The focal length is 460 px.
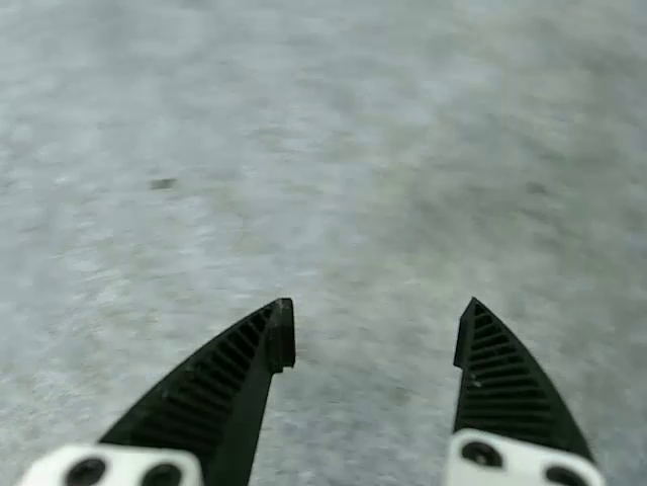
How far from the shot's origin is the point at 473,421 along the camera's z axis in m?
0.084

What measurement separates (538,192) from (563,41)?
0.058 metres

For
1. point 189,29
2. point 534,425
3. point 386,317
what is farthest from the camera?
point 386,317

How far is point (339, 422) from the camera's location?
23.0 cm

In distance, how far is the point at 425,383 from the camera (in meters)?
0.222

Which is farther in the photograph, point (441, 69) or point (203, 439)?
point (441, 69)

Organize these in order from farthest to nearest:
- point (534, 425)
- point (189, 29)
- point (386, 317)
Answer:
point (386, 317)
point (189, 29)
point (534, 425)

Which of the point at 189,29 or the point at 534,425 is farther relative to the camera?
the point at 189,29

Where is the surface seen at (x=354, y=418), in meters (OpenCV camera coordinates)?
(0.022, 0.090, 0.229)

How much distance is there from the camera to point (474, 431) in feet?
0.261

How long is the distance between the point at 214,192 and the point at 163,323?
0.068m

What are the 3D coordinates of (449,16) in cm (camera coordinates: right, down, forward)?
(5.1, -8.1, 17.1)

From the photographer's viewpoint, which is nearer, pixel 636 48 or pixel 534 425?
pixel 534 425

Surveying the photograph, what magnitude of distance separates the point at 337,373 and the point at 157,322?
8.8 centimetres

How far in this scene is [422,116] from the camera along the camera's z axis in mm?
182

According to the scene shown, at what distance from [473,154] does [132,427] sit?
157mm

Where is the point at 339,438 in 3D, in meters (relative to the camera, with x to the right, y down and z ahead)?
(0.014, 0.102, 0.232)

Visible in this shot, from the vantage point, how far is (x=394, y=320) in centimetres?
21.2

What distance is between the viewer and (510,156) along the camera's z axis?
0.612 feet

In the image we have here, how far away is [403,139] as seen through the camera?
184 mm

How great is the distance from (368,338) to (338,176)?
79 mm

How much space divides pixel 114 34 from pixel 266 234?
0.095m

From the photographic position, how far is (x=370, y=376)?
222mm
